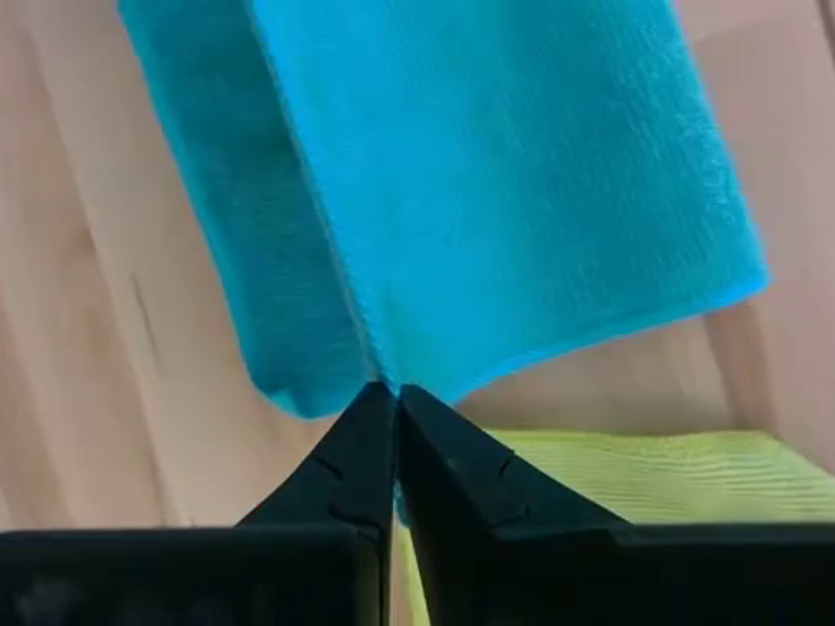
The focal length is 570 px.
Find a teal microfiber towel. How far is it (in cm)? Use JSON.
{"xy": [463, 188], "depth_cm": 15.1}
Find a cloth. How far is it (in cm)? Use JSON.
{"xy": [714, 477], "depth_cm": 14.5}
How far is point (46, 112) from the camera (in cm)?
19.4
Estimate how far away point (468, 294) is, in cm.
15.1
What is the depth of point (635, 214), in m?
0.14
